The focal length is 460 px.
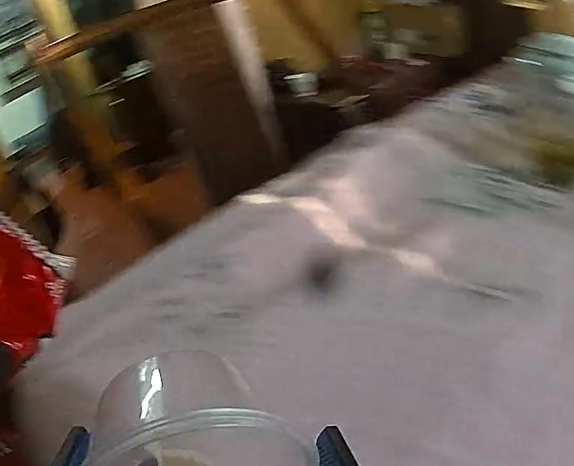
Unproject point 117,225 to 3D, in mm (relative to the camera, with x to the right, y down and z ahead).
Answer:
(-929, -57, 2424)

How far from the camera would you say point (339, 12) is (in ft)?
7.009

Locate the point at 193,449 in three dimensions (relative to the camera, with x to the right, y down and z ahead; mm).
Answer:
(-21, 49, 95)

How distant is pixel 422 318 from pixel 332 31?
214.6 cm

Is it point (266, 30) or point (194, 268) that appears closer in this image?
point (194, 268)

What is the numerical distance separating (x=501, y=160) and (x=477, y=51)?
2176 millimetres

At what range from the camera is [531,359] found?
23.2 centimetres

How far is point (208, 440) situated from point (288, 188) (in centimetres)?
33.0

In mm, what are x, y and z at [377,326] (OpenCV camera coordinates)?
(57, 56, 276)

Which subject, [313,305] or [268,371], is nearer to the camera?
[268,371]

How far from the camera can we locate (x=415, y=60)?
201.9 centimetres

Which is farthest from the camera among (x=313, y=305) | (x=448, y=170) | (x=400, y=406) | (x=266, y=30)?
(x=266, y=30)

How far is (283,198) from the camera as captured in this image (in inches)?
15.77

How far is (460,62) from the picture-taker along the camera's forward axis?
2.163 metres

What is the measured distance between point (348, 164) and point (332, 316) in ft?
0.584

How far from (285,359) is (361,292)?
0.236ft

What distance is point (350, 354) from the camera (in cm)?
26.1

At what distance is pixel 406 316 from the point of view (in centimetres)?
27.9

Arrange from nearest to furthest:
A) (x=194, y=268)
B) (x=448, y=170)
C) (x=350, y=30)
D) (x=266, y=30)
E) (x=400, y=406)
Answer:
1. (x=400, y=406)
2. (x=194, y=268)
3. (x=448, y=170)
4. (x=266, y=30)
5. (x=350, y=30)

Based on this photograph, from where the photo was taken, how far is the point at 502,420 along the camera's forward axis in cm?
20.4

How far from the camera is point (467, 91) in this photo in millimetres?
539

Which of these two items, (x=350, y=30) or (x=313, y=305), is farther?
(x=350, y=30)

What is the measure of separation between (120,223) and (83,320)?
87.85 inches
